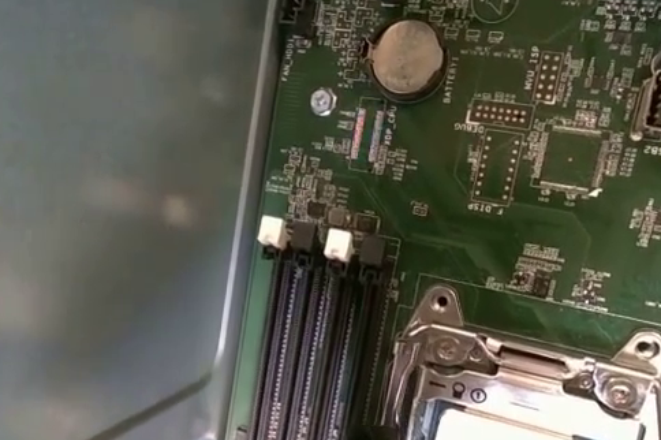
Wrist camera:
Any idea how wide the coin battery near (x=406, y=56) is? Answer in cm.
2.1 centimetres
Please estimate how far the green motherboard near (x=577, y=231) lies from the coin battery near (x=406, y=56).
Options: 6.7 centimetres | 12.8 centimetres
6.7 centimetres
